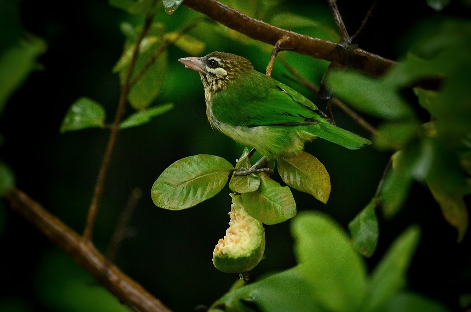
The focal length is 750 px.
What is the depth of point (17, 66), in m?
0.357
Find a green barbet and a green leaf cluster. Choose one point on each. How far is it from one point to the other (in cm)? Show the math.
Green barbet: at (261, 108), depth ≈ 65.6 cm
Green leaf cluster: at (249, 187), depth ≈ 52.7 cm
Difference in the image plane ≈ 6.5 cm
Depth difference = 65.6 − 52.7 = 12.9 cm
Distance = √(difference in the image plane² + depth difference²) = √(6.5² + 12.9²) = 14.4 cm
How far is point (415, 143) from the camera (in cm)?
38.9
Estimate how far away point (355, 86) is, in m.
0.361
